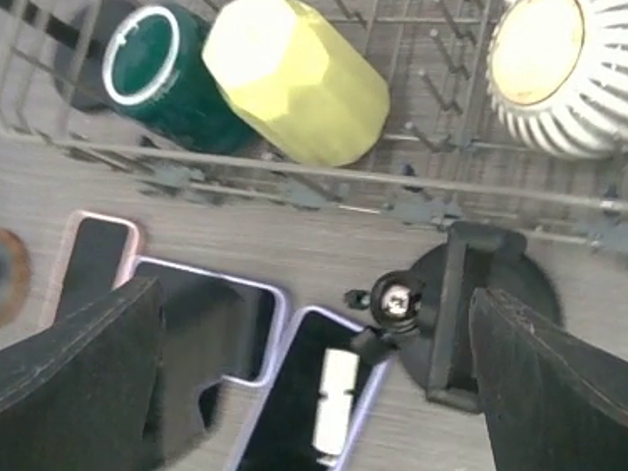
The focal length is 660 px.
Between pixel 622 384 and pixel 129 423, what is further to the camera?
pixel 129 423

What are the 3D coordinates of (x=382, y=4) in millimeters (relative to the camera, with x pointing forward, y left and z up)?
(492, -52, 175)

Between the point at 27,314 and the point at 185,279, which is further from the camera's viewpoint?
the point at 27,314

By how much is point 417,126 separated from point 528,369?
1.258 feet

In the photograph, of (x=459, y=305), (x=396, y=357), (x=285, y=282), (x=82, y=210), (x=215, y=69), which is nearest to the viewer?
(x=459, y=305)

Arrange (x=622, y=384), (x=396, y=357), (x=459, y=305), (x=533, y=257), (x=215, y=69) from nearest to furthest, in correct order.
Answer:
(x=622, y=384)
(x=459, y=305)
(x=215, y=69)
(x=533, y=257)
(x=396, y=357)

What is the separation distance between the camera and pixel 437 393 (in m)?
0.25

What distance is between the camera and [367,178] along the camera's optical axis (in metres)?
0.31

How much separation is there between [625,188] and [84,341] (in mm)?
384

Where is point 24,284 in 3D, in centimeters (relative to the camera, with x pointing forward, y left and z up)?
(60.6, 26.6, -4.4)

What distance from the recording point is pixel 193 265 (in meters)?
0.54

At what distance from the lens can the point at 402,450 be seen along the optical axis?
1.444 ft

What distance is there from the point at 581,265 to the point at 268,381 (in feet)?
0.76

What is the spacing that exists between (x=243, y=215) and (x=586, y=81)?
29.3 centimetres

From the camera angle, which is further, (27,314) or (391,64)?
(27,314)

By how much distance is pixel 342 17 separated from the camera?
0.50m

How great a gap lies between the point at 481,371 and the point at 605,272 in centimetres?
30.6

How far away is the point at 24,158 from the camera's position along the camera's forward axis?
0.64 metres

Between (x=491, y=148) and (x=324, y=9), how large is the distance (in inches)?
7.60

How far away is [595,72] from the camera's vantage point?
29.9 centimetres

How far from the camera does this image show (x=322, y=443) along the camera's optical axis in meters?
0.45

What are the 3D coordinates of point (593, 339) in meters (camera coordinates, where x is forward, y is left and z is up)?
(0.402, -0.173, -0.064)

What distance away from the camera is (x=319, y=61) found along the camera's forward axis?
367mm
